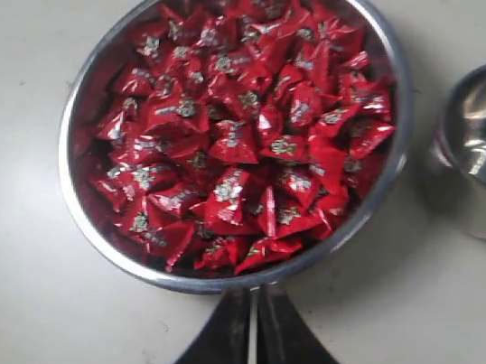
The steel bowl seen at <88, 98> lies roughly 25.9cm from the fingertips.
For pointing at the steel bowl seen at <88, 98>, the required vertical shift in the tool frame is up.
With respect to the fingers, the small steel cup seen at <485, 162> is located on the right.
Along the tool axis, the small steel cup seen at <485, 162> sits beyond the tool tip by 14.1cm.
